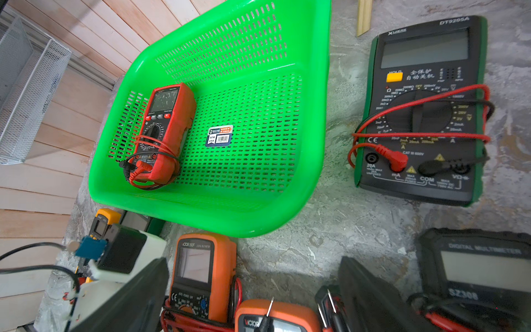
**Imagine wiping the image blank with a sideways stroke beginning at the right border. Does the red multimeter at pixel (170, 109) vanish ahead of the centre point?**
no

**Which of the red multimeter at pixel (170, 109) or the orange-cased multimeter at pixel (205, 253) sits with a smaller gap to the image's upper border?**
the red multimeter

